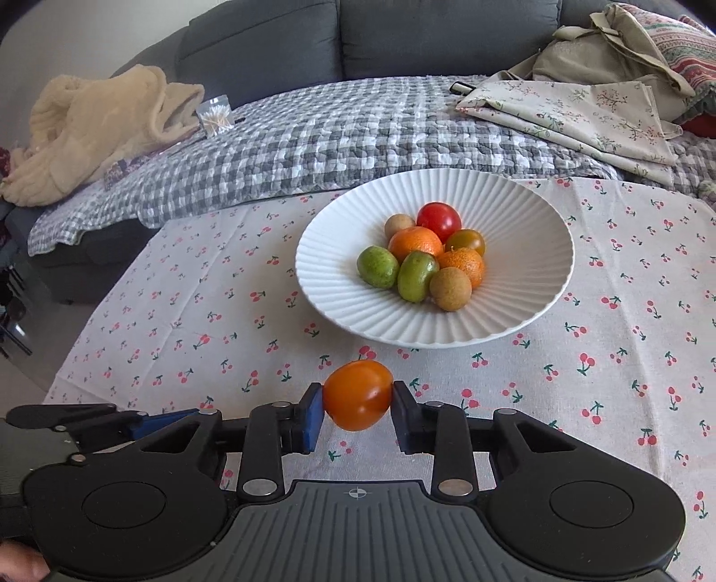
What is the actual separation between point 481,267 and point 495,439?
0.535 feet

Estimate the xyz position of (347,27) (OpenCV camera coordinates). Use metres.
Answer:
(-0.032, -0.755, 0.655)

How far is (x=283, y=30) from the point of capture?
67.2cm

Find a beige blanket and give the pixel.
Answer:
[90,121]

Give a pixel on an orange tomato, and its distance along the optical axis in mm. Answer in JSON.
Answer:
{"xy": [357, 395], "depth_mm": 127}

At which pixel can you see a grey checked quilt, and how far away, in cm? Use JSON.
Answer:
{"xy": [340, 130], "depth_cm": 39.9}

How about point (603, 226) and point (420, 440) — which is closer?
point (420, 440)

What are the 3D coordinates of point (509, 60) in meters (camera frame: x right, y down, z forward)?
(0.345, -0.572, 0.546)

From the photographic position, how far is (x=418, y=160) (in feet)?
1.17

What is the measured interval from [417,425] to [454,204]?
0.25 metres

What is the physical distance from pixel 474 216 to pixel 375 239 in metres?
0.09

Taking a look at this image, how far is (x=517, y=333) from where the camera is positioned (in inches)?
8.44

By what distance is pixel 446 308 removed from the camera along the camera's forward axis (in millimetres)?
210

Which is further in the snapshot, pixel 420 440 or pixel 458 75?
pixel 458 75

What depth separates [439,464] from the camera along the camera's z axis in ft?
0.21

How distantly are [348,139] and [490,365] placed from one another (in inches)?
12.96

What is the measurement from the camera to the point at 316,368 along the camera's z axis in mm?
232

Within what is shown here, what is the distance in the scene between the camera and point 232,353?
10.29 inches

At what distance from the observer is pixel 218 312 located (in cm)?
29.9

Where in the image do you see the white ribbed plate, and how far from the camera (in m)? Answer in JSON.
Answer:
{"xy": [528, 251], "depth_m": 0.230}
